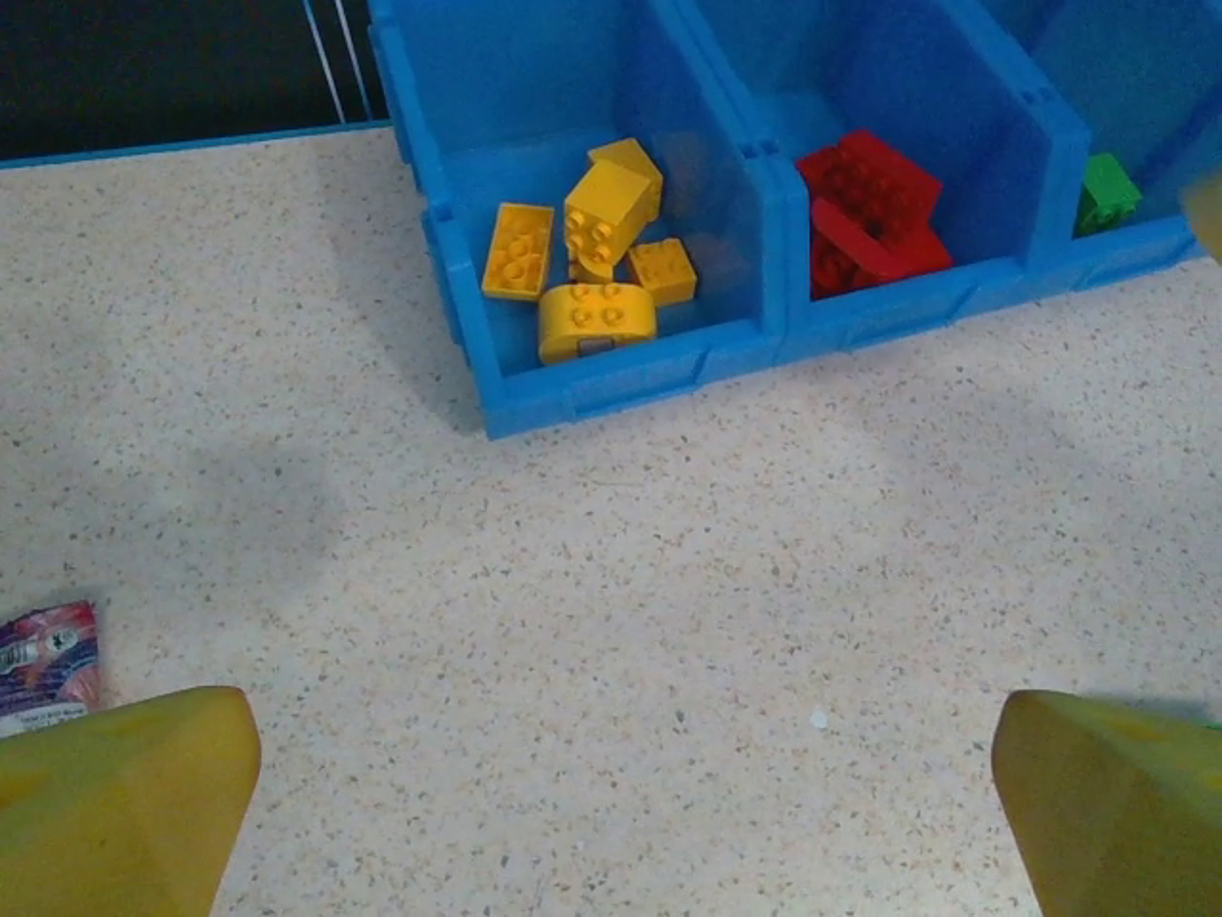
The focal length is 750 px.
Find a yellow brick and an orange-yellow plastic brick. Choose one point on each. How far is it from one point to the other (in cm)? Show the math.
Yellow brick: at (608, 201), depth ≈ 38.6 cm
Orange-yellow plastic brick: at (516, 276), depth ≈ 41.8 cm
Gap in the image plane ≈ 6.0 cm
Depth gap = 41.8 - 38.6 = 3.2 cm
Straight-line distance = √(gap in the image plane² + depth gap²) = √(6.0² + 3.2²) = 6.8 cm
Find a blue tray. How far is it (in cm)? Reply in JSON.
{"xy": [999, 94], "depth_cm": 37.5}
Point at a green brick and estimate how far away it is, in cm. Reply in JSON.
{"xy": [1110, 201], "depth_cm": 44.7}
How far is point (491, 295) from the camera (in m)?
0.409
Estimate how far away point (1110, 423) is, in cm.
41.6
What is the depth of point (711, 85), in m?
0.358
